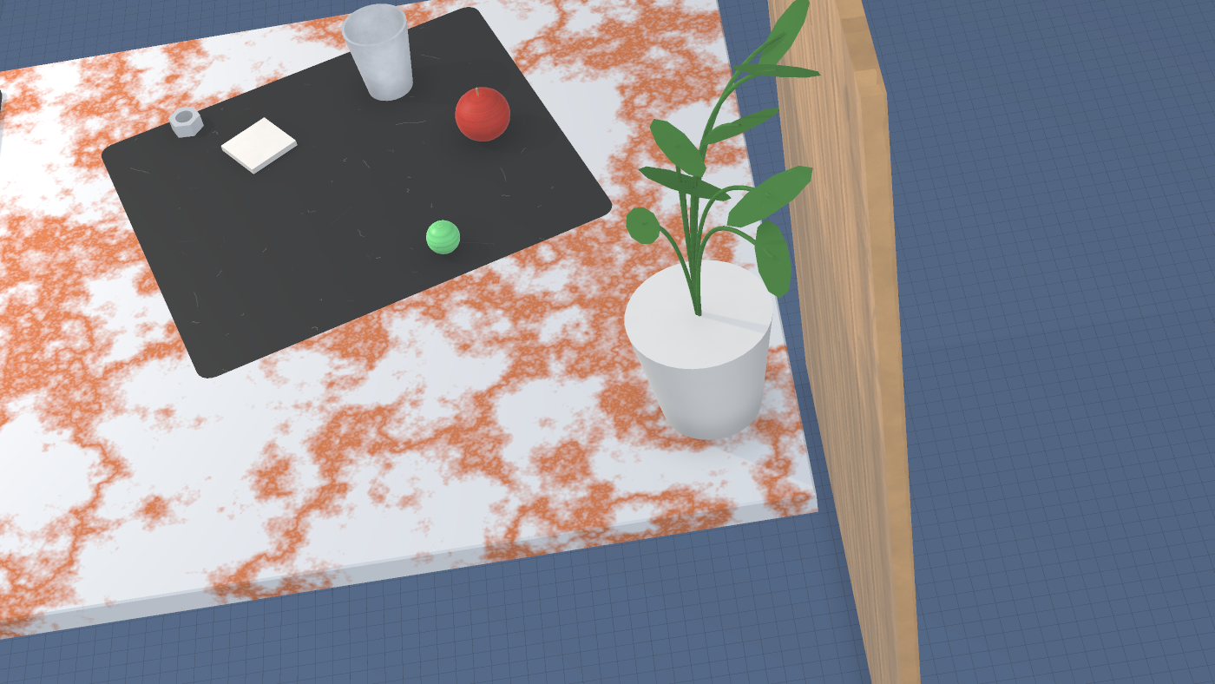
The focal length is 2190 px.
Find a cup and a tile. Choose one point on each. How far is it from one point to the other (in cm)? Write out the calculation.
Cup: pixel (380, 49), depth ≈ 242.8 cm
Tile: pixel (259, 145), depth ≈ 246.1 cm
Gap in the image plane ≈ 17.4 cm
Depth gap = 246.1 - 242.8 = 3.3 cm
Distance = √(gap in the image plane² + depth gap²) = √(17.4² + 3.3²) = 17.7 cm
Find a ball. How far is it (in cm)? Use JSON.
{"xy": [443, 237], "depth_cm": 228.5}
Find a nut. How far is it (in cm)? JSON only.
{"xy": [186, 121], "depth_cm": 249.1}
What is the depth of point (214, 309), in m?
2.302
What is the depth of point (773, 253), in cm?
180.6
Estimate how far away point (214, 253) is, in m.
2.360
